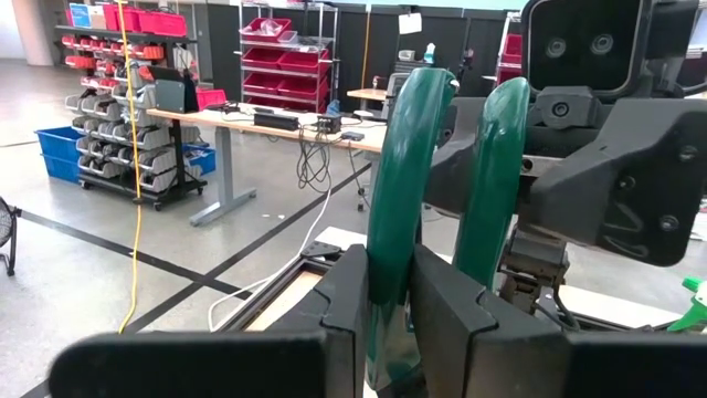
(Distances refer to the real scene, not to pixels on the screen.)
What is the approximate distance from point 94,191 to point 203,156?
891mm

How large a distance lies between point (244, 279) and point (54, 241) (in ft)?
4.132

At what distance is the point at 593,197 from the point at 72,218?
10.227ft

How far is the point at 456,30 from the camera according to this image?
4.172 meters

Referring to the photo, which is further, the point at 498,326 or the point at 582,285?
the point at 582,285

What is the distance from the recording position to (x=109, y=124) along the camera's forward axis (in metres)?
2.637

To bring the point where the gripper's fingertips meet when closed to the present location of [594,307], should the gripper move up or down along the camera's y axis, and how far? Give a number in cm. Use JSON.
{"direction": "down", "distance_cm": 16.4}

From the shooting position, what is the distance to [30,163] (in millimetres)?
3288

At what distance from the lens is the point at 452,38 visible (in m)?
4.199

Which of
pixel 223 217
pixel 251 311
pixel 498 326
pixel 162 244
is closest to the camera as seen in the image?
pixel 498 326

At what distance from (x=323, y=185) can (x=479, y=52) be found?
91.55 inches

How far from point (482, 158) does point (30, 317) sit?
7.234ft

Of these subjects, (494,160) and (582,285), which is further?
(582,285)

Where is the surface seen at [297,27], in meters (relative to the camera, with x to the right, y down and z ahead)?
(-0.786, -2.341, 4.760)

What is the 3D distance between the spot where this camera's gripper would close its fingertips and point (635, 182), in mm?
94

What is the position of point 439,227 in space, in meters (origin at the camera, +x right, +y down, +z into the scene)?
(0.654, 0.197, 2.832)

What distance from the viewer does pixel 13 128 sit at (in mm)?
3651

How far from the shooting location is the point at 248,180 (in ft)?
11.144

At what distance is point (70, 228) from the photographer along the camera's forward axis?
2333 mm

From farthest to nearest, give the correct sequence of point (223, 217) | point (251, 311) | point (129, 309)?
point (223, 217), point (129, 309), point (251, 311)

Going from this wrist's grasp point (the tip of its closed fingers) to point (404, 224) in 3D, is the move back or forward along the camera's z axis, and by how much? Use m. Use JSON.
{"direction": "back", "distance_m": 0.019}

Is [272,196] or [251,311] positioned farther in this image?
[272,196]

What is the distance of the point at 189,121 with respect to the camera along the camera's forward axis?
2192mm

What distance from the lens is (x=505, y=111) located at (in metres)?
0.094

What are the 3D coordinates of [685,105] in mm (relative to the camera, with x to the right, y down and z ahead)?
(110, -32, 118)

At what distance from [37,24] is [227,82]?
2.757m

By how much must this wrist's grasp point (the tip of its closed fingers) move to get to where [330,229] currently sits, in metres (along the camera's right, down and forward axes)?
(-0.068, 0.042, 0.698)
